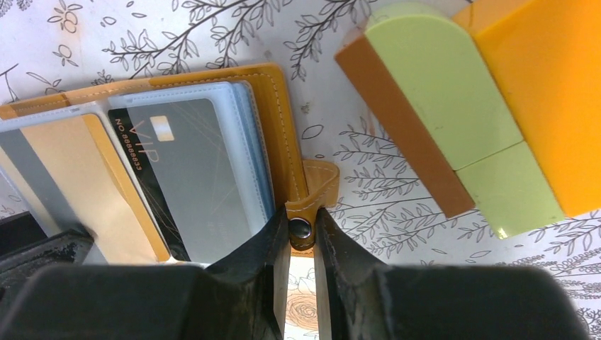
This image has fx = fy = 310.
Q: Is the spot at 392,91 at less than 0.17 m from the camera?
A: yes
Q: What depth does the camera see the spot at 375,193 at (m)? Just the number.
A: 0.139
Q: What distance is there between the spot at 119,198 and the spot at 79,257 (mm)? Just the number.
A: 44
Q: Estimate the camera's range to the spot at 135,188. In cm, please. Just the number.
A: 14.8
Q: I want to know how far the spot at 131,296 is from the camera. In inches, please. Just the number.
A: 1.2
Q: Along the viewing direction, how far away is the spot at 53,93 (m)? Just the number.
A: 0.147
